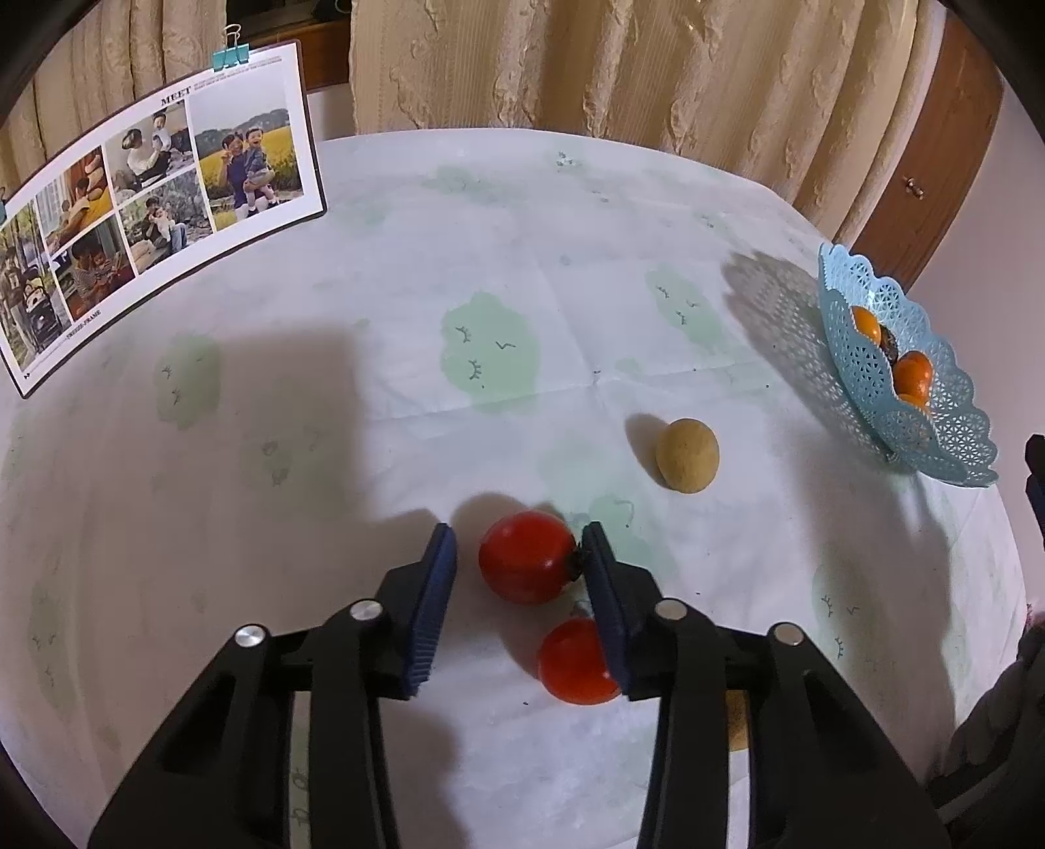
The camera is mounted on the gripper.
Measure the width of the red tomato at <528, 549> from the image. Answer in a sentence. That'd be about 0.026 meters.
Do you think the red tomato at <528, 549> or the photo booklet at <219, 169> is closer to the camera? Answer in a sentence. The red tomato is nearer.
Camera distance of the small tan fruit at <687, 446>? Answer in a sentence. The camera is 0.138 meters from the small tan fruit at <687, 446>.
